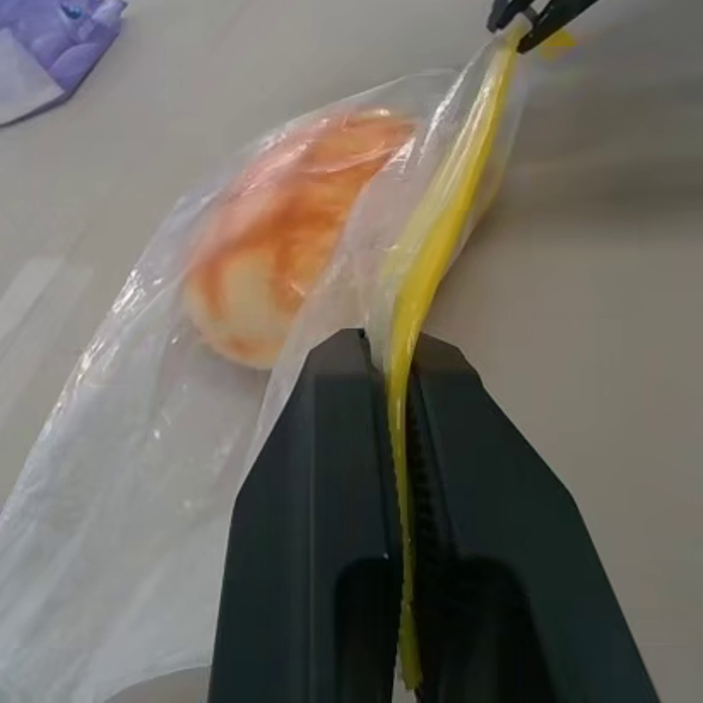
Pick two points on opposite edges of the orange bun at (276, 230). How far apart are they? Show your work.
Physical size ≈ 8.7 cm
Edge pixels: (208, 342), (347, 115)
Apparent size = sqrt((347 - 208)^2 + (342 - 115)^2) = 266 px
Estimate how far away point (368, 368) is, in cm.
8.0
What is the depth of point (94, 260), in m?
0.295
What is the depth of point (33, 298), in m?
0.299
